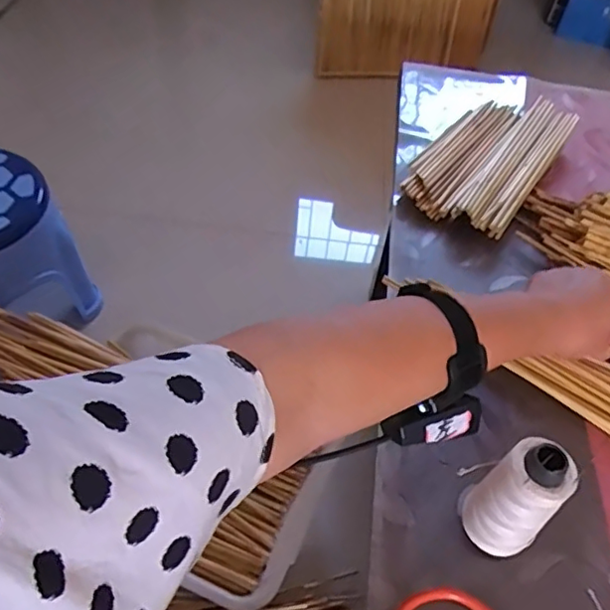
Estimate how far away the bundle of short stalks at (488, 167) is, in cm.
73.5
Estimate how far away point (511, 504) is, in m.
0.378
